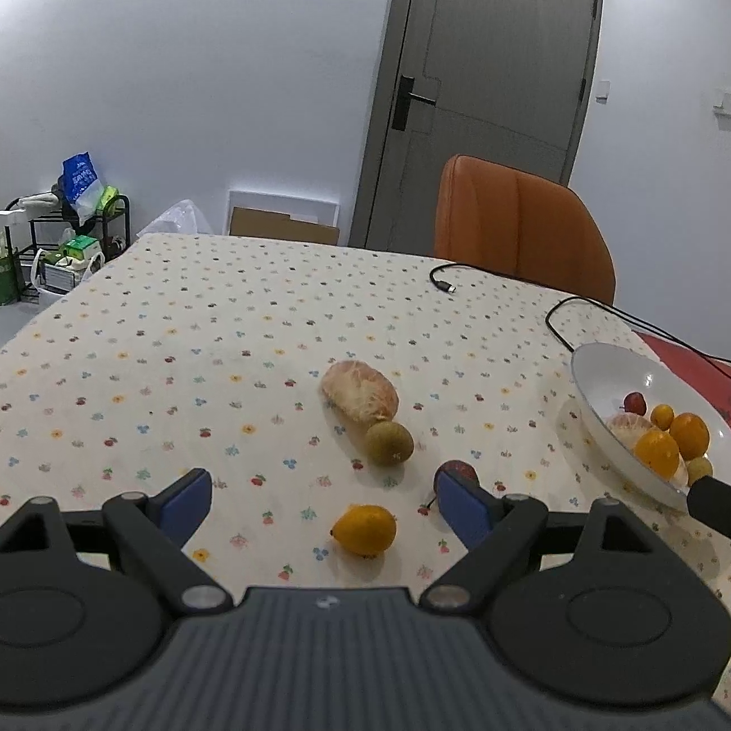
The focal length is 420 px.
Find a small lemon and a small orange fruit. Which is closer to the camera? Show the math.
Small lemon: at (366, 529), depth ≈ 17.6 cm
Small orange fruit: at (657, 450), depth ≈ 21.8 cm
Compare the depths: 17.6 < 21.8
Answer: small lemon
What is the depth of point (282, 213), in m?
1.56
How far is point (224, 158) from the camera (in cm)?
148.2
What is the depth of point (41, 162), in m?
1.44
